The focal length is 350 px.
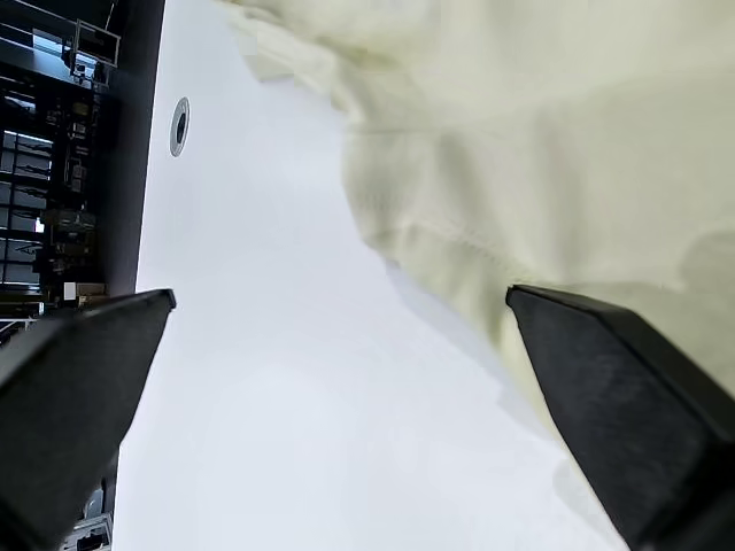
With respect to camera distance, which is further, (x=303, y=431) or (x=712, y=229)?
(x=303, y=431)

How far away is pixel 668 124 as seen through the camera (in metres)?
0.076

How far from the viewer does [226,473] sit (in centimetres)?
22.9

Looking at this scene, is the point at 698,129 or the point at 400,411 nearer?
the point at 698,129

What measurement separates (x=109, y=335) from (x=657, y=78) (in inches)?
5.22

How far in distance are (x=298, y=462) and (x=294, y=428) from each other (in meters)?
0.016

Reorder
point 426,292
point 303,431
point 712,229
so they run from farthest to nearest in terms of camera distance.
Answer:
1. point 303,431
2. point 426,292
3. point 712,229

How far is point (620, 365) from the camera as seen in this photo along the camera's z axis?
0.058 m

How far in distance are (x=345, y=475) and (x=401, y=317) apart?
7.6 centimetres

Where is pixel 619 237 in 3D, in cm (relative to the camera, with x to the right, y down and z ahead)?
(6.1, -1.3, 8.3)

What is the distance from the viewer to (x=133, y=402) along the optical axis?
8.1 centimetres

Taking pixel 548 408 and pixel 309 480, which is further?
pixel 309 480

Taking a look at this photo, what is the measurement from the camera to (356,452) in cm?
14.6

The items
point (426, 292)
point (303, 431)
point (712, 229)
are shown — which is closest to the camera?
point (712, 229)

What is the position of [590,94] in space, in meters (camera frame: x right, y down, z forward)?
(0.057, -0.050, 0.088)

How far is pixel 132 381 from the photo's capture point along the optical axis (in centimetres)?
8.1

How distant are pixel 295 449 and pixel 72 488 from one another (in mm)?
124

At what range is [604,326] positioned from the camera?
0.061 meters

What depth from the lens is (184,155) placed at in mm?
366

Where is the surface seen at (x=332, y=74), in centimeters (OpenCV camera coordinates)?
(-1.5, -10.1, 16.3)

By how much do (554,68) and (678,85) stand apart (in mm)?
31

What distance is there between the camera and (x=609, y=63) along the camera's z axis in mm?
85
